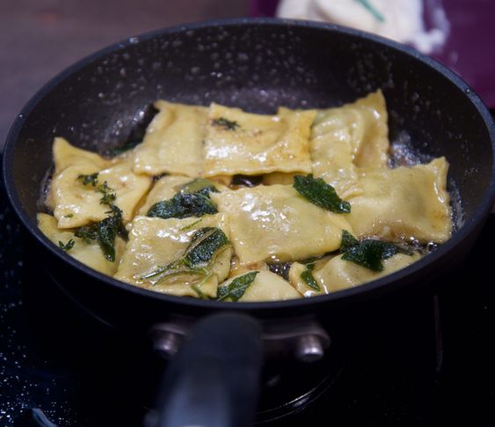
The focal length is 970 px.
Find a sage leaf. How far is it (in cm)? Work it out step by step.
Location: (320, 194)
Edges: (294, 177), (349, 211)
Apparent size = √((349 − 294)² + (211 − 177)²) = 65 px
Real size ≈ 3.3 cm
Distance = focal length × real size / apparent size = 970 × 3.3 / 65 = 49.2 cm
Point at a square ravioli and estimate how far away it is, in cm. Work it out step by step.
Location: (278, 224)
Edges: (218, 209), (350, 231)
Apparent size = √((350 − 218)² + (231 − 209)²) = 134 px
Real size ≈ 6.6 cm
Distance = focal length × real size / apparent size = 970 × 6.6 / 134 = 47.8 cm
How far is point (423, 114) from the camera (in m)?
0.544
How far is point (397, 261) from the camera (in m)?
0.461
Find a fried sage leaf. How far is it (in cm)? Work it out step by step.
Location: (194, 256)
Edges: (154, 283), (225, 235)
Apparent size = √((225 − 154)² + (283 − 235)²) = 86 px
Real size ≈ 4.0 cm
Distance = focal length × real size / apparent size = 970 × 4.0 / 86 = 45.1 cm
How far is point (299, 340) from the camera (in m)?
0.389
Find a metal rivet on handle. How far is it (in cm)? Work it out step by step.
Location: (309, 349)
Edges: (295, 350), (323, 347)
Apparent size = √((323 − 295)² + (350 − 347)²) = 28 px
Real size ≈ 1.1 cm
Distance = focal length × real size / apparent size = 970 × 1.1 / 28 = 38.1 cm
